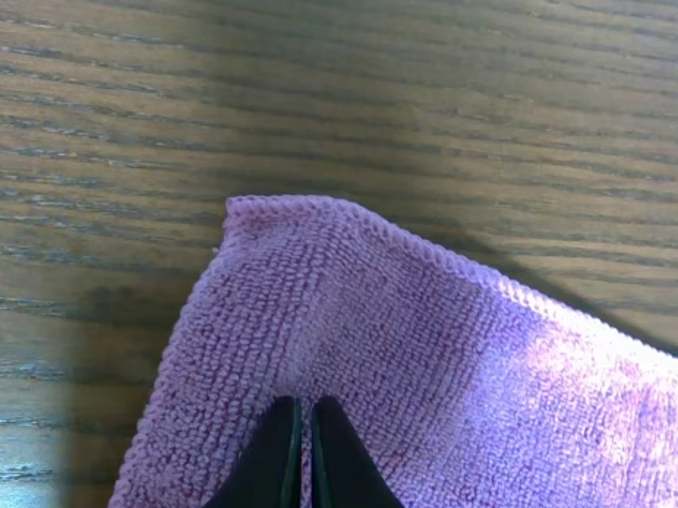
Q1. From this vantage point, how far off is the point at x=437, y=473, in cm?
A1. That's 10.8 cm.

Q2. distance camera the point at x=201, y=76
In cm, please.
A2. It's about 11.0 cm away.

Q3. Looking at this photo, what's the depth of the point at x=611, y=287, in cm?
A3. Its depth is about 14.3 cm.

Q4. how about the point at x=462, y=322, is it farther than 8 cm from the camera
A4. Yes.

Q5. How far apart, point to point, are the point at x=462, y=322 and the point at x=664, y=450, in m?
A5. ~0.071 m

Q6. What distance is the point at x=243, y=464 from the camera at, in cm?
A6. It's 6.5 cm away.

